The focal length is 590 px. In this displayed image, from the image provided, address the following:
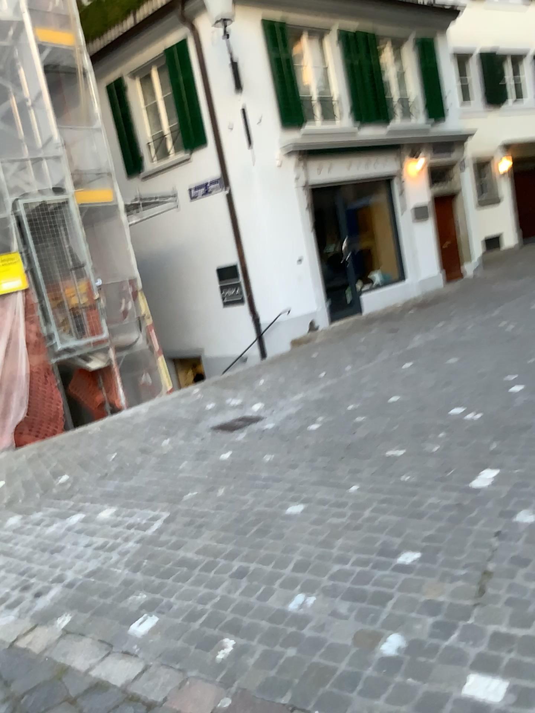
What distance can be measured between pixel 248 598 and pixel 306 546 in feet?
1.44

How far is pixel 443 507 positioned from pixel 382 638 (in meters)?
1.00

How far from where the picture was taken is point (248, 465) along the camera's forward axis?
4.16m

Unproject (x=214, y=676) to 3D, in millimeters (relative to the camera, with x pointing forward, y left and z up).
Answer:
(2082, 182, -1155)

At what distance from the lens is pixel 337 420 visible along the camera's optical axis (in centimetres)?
477

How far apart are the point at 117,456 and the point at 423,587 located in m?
3.21

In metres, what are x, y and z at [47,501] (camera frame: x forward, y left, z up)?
(4.25, 1.57, -1.10)

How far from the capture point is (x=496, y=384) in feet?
15.6

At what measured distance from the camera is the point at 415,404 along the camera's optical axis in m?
4.73

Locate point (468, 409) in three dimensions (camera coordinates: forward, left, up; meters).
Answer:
(4.32, -1.47, -0.44)

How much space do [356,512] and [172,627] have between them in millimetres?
1102

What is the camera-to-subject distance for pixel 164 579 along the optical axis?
281cm

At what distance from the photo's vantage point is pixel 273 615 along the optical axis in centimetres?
234

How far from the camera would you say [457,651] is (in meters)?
1.92

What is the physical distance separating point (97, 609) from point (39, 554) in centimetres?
92

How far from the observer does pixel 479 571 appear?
2330mm

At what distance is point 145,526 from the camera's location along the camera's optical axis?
11.4 ft
